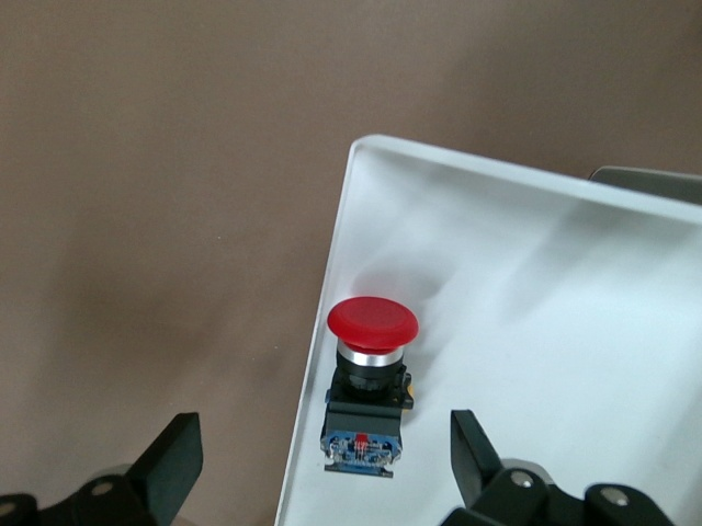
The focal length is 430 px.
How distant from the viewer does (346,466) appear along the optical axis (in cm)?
19.5

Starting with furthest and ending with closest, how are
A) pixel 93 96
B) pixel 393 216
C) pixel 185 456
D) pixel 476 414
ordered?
pixel 93 96 → pixel 476 414 → pixel 393 216 → pixel 185 456

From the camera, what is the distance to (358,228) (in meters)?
0.198

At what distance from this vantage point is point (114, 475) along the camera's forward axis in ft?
0.360

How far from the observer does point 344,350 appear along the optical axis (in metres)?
0.182

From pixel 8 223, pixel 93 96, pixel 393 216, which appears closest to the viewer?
pixel 393 216

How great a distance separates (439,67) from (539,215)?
0.167 m

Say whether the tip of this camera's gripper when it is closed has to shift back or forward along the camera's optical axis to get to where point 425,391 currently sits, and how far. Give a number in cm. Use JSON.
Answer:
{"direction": "forward", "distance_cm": 5.8}

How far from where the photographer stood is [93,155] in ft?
1.112

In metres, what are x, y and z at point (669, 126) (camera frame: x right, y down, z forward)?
(0.229, -0.100, 0.305)

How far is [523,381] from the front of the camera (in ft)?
0.702

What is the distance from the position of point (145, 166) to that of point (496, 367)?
11.83 inches

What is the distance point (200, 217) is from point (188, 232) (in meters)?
0.018

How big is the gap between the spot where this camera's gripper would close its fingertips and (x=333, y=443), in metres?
0.034

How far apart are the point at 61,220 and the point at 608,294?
1.330ft

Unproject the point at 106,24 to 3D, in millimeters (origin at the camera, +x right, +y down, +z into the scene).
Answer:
(-180, -176, 307)

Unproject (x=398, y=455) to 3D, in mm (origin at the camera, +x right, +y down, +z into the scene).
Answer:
(20, 86, 191)

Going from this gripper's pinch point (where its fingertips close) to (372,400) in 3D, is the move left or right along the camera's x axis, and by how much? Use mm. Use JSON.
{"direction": "right", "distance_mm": 19}

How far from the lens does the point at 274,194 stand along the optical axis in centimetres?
34.0

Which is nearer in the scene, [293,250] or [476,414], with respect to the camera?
[476,414]

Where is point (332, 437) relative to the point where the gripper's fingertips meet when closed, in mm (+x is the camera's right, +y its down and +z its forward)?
(1, 18, 27)

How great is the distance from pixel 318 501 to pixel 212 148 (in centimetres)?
26.2

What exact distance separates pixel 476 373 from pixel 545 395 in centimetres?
3.7

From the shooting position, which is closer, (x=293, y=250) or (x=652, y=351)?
(x=652, y=351)

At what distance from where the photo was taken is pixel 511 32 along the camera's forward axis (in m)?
0.292

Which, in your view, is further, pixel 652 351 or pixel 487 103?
pixel 487 103

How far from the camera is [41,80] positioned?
0.323 meters
